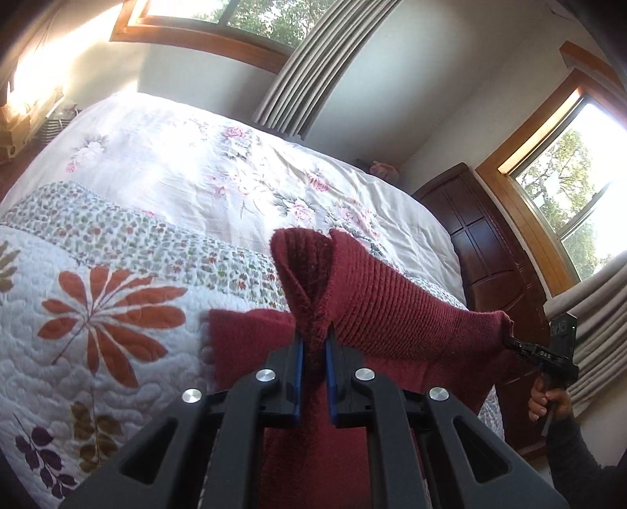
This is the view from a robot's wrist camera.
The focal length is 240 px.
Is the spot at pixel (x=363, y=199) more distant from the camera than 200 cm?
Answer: no
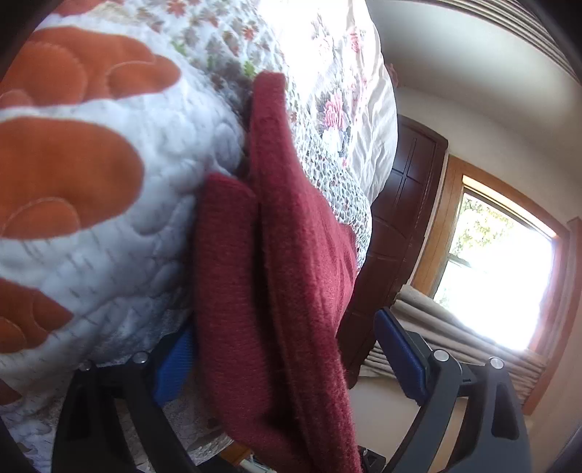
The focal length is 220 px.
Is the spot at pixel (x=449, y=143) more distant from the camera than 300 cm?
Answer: no
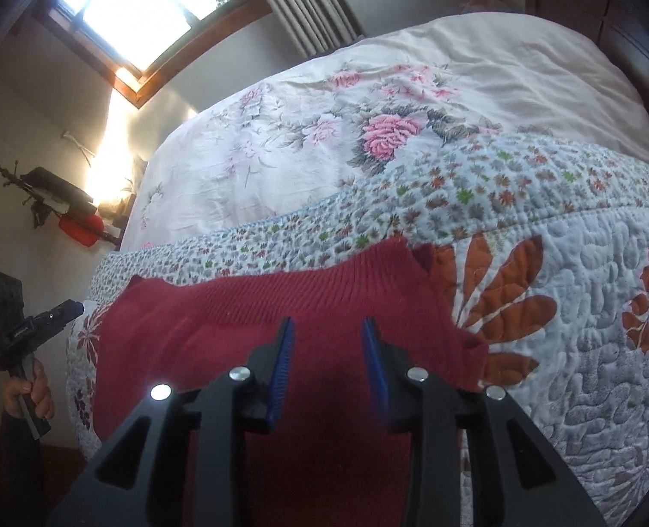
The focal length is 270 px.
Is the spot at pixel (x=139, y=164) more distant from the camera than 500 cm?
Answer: no
